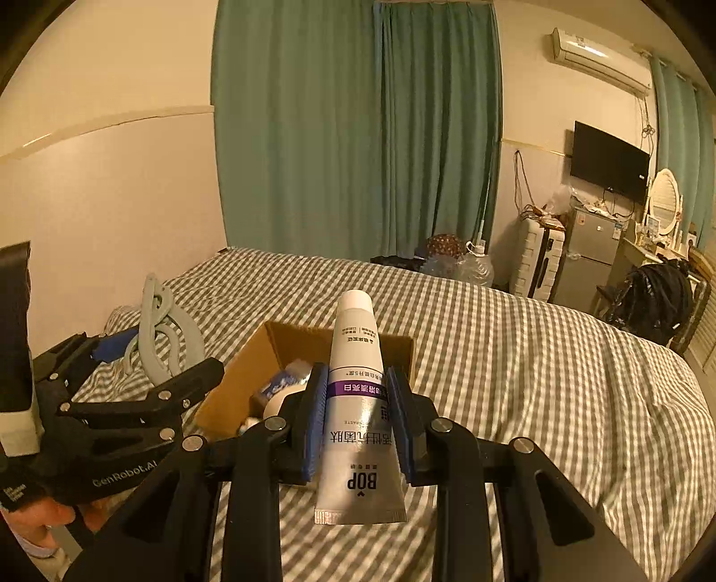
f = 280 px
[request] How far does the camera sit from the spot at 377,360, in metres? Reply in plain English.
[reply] The camera is separated from the spot at 377,360 by 0.125 metres.
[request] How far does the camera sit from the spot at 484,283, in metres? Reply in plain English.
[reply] The camera is separated from the spot at 484,283 by 1.536 metres.
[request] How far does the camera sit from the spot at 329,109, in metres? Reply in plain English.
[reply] The camera is separated from the spot at 329,109 by 1.249 metres.
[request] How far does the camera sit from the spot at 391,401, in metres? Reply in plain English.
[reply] The camera is separated from the spot at 391,401 by 0.100 metres.
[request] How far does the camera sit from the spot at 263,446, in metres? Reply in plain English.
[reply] The camera is separated from the spot at 263,446 by 0.067 metres.
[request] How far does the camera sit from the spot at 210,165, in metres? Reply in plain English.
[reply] The camera is separated from the spot at 210,165 by 0.706 metres.
